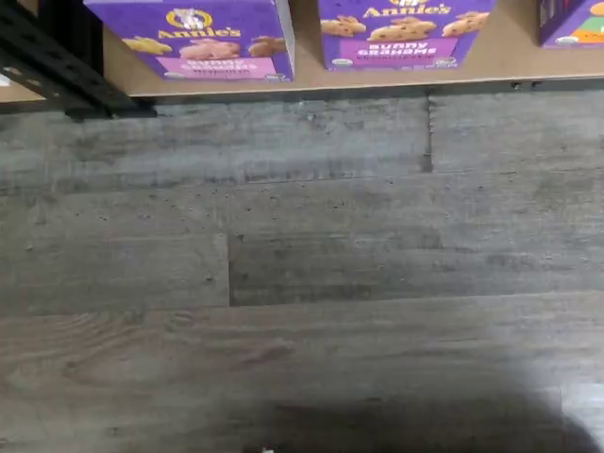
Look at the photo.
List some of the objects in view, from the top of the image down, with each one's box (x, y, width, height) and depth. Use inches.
- purple cracker box: [85, 0, 209, 81], 18.6 in
- purple cracker box: [319, 0, 177, 71], 19.5 in
- black metal shelf: [0, 0, 156, 120], 18.9 in

